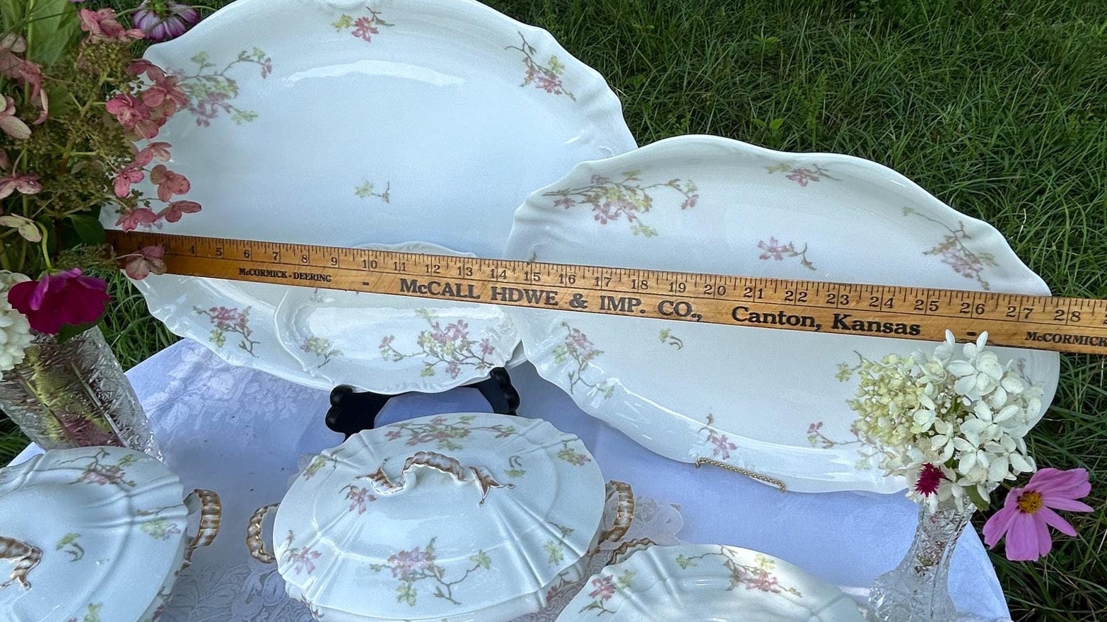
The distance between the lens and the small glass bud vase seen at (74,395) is 686 mm.
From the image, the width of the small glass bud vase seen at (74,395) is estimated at 83 mm.
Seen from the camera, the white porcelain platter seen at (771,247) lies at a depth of 669 mm.
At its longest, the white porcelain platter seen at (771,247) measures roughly 351 mm.
